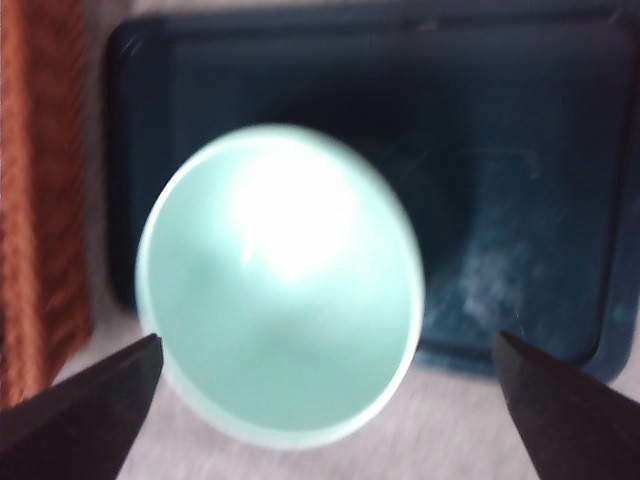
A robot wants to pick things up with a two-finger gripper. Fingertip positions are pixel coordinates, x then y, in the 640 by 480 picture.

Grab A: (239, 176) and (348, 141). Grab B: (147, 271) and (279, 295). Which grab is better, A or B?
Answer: B

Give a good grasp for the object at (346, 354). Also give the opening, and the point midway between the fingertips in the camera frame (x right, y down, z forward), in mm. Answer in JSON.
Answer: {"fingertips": [[289, 305], [351, 443]], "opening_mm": 70, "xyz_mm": [-4, 63, 210]}

